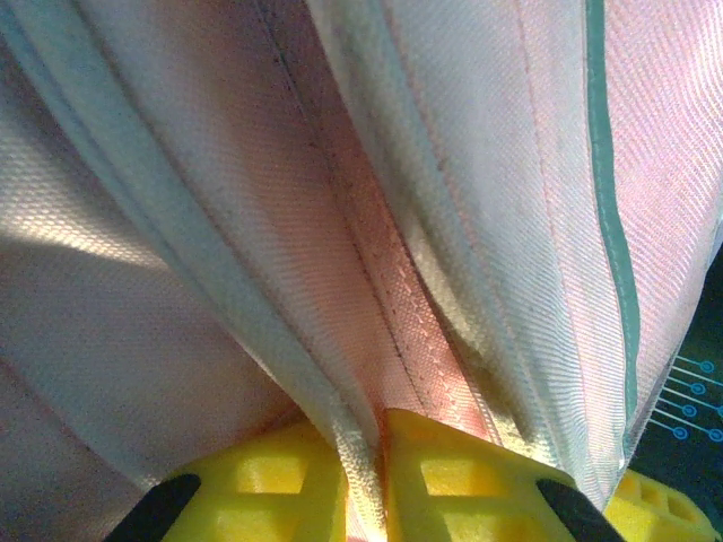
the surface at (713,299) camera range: 70.3cm
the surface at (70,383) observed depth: 6.9cm
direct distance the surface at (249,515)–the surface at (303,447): 1.5cm
